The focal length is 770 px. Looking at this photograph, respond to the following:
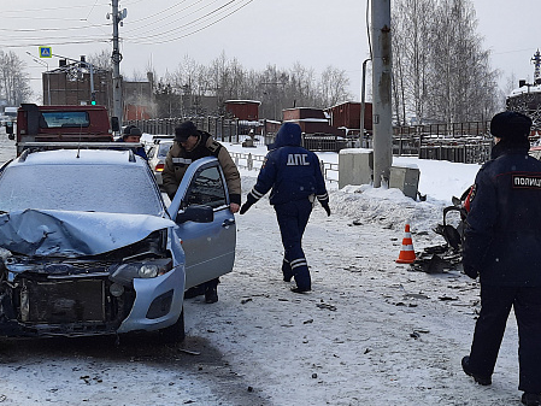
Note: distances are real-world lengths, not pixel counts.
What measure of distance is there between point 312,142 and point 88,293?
44.6m

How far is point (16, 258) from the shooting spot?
569 centimetres

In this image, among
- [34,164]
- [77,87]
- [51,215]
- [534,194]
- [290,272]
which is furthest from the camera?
[77,87]

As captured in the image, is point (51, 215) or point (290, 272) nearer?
point (51, 215)

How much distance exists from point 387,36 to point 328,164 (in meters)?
13.0

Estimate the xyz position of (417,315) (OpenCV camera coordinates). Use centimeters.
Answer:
(143, 109, 742)

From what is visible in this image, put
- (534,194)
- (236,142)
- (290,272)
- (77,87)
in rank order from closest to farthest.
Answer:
(534,194) < (290,272) < (236,142) < (77,87)

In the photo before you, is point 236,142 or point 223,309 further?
point 236,142

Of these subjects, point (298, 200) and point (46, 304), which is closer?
point (46, 304)

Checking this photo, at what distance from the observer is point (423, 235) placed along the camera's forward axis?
480 inches

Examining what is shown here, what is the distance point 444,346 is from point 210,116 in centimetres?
5897

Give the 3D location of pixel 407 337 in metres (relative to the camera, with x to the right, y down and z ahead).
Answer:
(1.18, 1.16, 6.52)

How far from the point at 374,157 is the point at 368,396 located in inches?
469

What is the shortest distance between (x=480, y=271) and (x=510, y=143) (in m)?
0.85

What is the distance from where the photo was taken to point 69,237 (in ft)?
18.9

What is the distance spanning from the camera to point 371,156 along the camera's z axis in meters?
17.9

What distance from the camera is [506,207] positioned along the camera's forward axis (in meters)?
4.77

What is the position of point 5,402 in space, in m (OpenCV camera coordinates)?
(-1.63, 1.24, 4.98)

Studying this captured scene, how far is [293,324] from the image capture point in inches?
277

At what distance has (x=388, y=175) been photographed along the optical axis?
16468 millimetres

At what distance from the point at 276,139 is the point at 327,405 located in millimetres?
4479

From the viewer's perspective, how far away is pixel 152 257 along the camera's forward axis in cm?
590

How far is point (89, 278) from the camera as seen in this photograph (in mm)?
5581
